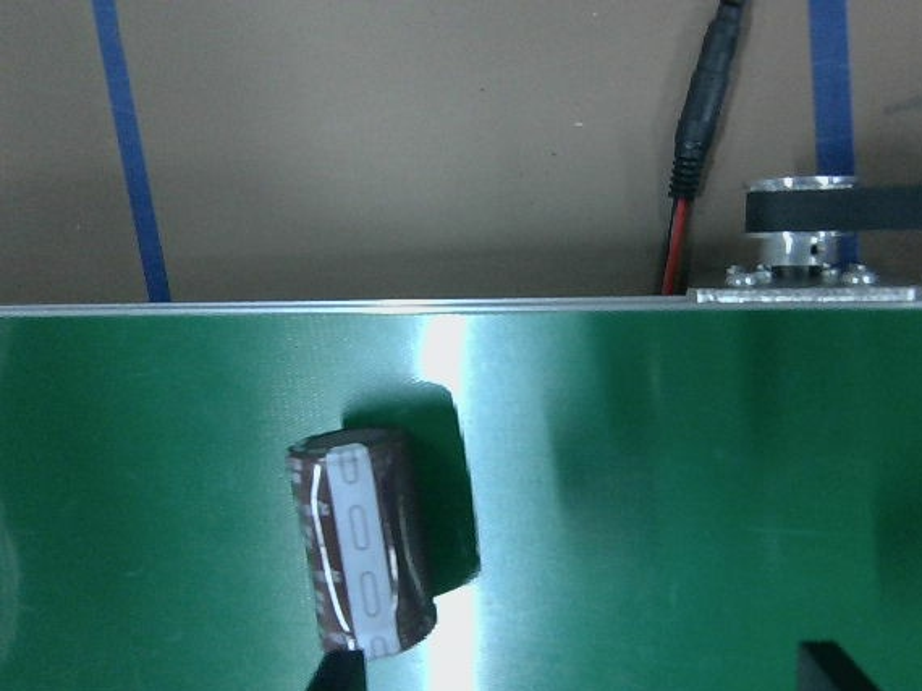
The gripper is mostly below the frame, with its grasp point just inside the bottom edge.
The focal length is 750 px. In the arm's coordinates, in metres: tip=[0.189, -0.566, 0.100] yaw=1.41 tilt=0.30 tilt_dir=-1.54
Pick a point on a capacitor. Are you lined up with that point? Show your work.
Capacitor: at (350, 473)
Going straight down, the gripper lands at: (605, 602)
Offset right in the picture ≈ -0.058 m
Offset up in the picture ≈ 0.036 m
Picture right, in the arm's axes = (cos(yaw), sin(yaw)) = (cos(1.41), sin(1.41)) = (0.160, 0.987)
Picture up, in the arm's axes = (-sin(yaw), cos(yaw)) = (-0.987, 0.160)
Move = offset right × picture right + offset up × picture up = -0.058 × (0.160, 0.987) + 0.036 × (-0.987, 0.160) = (-0.045, -0.051) m
Target = tip + move = (0.189, -0.566) + (-0.045, -0.051) = (0.144, -0.617) m
Length of the move = √((-0.045)² + (-0.051)²) = 0.068 m
Lined up (within 0.02 m)? 0.068 ≥ 0.02, so no
